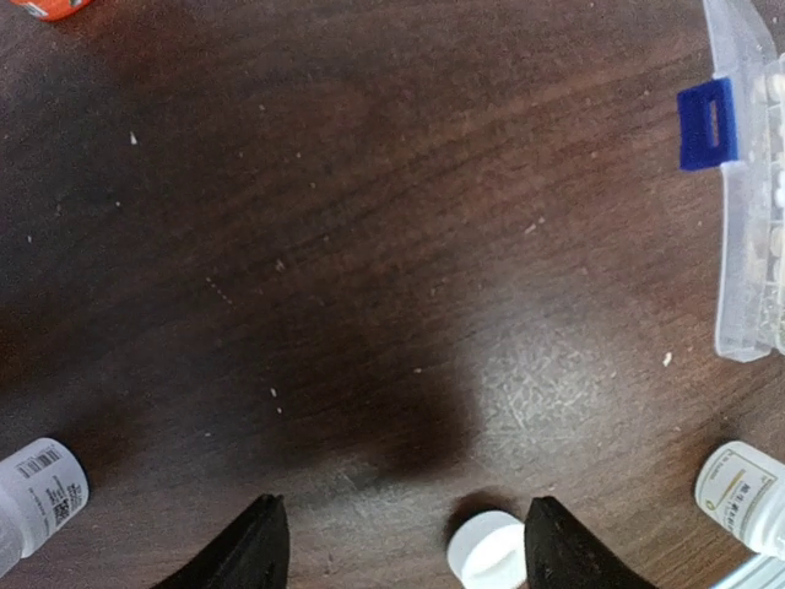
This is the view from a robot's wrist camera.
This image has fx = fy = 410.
Input: If the arms must not cross, with one working from the image's left and the other from its right, which object goes to the right arm, the blue latch or the white cap at 486,555?
Output: The blue latch.
Input: Which is horizontally closer to the image's right edge, the white cap at 486,555 or the blue latch?
Output: The blue latch.
Input: To push the white bottle at 740,487 off the nearer of the photo's left and right edges, which side of it do I poke, right or left?
Output: Left.
